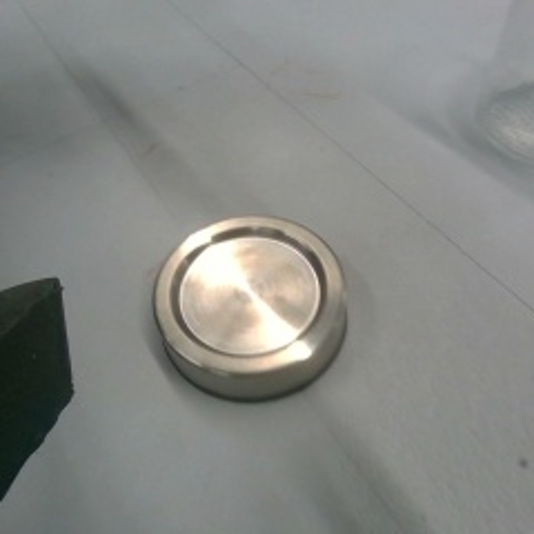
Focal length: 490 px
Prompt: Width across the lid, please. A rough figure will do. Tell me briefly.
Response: Just about 3 in.

